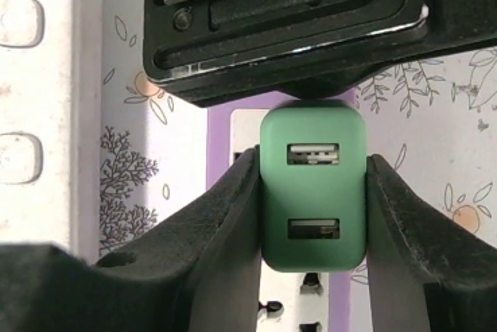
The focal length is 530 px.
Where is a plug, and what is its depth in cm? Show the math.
Pixel: (313, 200)
Endpoints: (311, 102), (317, 271)
Apparent span = √((317 − 311)² + (271 − 102)²) = 169 px
Real span ≈ 4.1 cm
Distance from the camera = focal length × real span / apparent span = 530 × 4.1 / 169 = 12.9 cm
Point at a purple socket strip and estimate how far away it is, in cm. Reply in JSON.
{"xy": [306, 328], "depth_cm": 17.6}
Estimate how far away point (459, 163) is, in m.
0.214
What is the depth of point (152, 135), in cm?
19.7
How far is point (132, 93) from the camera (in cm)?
19.5
